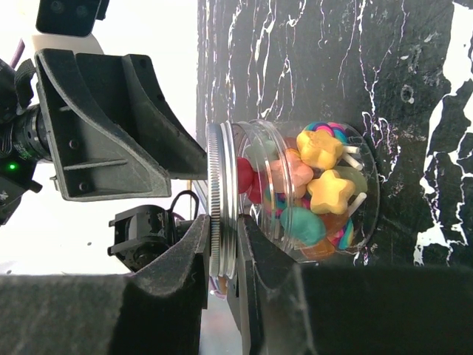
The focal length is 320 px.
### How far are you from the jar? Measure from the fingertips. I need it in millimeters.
approximately 44 mm

